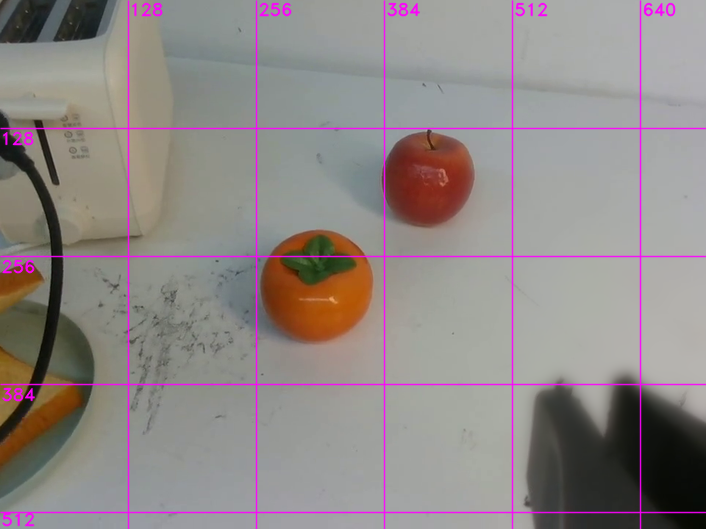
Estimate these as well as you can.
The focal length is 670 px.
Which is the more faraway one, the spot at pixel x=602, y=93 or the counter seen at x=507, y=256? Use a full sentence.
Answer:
From the camera's viewpoint, the farther of the spot at pixel x=602, y=93 and the counter seen at x=507, y=256 is the spot at pixel x=602, y=93.
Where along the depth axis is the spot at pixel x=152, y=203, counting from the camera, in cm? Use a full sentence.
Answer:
The camera is separated from the spot at pixel x=152, y=203 by 55.4 cm.
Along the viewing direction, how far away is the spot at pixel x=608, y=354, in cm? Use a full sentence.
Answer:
The depth at the spot at pixel x=608, y=354 is 49.6 cm.
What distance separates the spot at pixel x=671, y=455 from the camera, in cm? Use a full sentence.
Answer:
Relative to the camera, the spot at pixel x=671, y=455 sits at a depth of 9.0 cm.
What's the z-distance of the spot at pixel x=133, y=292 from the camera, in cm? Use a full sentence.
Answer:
The spot at pixel x=133, y=292 sits 53.6 cm from the camera.
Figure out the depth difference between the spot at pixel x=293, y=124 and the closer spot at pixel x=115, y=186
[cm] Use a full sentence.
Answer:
The offset in depth of the spot at pixel x=293, y=124 relative to the spot at pixel x=115, y=186 is 22.2 cm.
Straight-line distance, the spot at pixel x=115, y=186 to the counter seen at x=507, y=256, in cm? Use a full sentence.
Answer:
The distance from the spot at pixel x=115, y=186 to the counter seen at x=507, y=256 is 32.9 cm.
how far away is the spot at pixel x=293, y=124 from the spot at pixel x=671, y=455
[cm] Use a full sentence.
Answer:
As the crow flies, the spot at pixel x=671, y=455 to the spot at pixel x=293, y=124 is 68.5 cm.
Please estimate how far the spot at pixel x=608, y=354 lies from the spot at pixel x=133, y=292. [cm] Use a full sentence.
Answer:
From the spot at pixel x=608, y=354 to the spot at pixel x=133, y=292 it is 37.0 cm.
